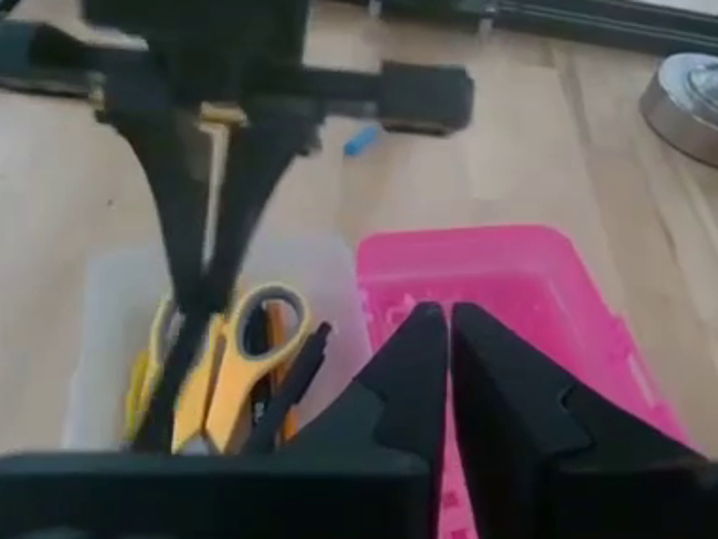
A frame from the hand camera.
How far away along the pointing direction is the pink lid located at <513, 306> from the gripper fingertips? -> 23.2cm
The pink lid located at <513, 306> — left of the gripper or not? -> No
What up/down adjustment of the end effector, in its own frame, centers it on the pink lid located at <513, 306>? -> 11.2cm down
